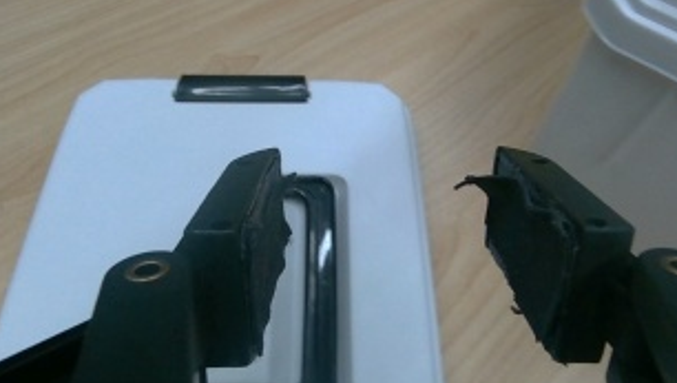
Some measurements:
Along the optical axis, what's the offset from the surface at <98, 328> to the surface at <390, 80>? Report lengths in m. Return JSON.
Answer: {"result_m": 0.236}
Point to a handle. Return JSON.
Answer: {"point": [321, 266]}
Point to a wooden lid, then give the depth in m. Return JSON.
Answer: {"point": null, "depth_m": null}
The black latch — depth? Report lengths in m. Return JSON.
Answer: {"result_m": 0.251}
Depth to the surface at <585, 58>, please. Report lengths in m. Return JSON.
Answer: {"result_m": 0.173}
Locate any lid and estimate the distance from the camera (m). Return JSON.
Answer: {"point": [140, 167], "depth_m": 0.230}
